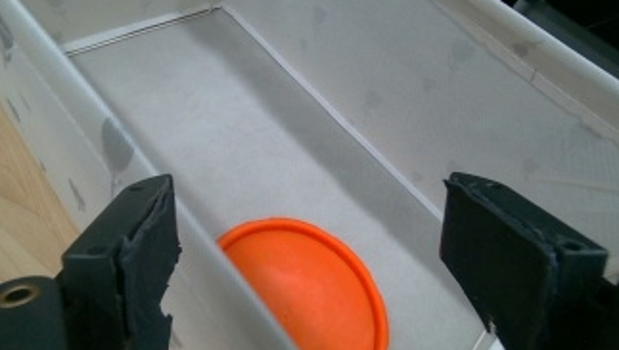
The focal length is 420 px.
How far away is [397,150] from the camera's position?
0.419m

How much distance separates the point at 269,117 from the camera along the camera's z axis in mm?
419

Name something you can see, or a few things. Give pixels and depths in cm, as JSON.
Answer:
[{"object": "orange disc", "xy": [311, 301], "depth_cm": 32.3}]

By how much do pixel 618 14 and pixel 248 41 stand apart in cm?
148.5

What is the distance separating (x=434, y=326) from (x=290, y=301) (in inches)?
4.86

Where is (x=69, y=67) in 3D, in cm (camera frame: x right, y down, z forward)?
(-8.9, -4.0, 14.6)

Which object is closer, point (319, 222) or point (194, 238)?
point (194, 238)

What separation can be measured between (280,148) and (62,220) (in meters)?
0.198

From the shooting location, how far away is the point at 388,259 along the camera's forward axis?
37.2 cm

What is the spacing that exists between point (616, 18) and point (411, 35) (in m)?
1.472

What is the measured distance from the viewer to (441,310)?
0.359 m

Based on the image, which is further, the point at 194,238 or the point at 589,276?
the point at 194,238

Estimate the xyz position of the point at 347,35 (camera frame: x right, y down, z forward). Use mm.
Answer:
(36, -132, 396)

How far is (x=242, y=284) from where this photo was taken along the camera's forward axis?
4.79 inches

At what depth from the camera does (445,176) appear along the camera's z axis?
395mm

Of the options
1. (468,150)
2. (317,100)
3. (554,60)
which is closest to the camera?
(554,60)

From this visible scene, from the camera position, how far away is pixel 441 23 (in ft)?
1.089

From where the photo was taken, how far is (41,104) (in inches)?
7.52
